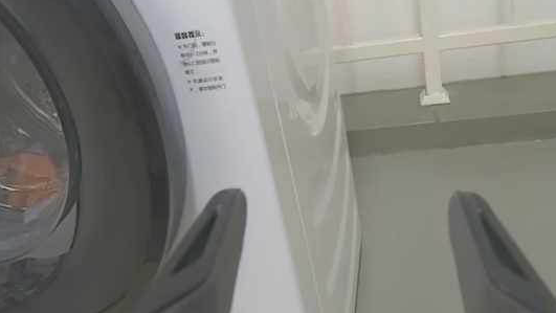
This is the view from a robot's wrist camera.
**Estimate the extra distance from the camera to the spot at pixel [487, 138] compared with the spot at pixel [9, 117].
A) 9.5 cm
B) 62.1 cm
C) 33.3 cm
D) 17.8 cm**
B

**Estimate the extra distance from the camera to the spot at pixel [467, 136] compared with the spot at pixel [525, 225].
A) 81.1 cm
B) 30.4 cm
C) 49.7 cm**
B

**I want to know how far the spot at pixel [525, 225] is from the spot at pixel [84, 127].
A) 76.8 cm
B) 165.4 cm**
A

**Give me the depth of the spot at pixel [280, 165].
A) 43.9 cm
B) 123.2 cm
C) 73.5 cm**
A

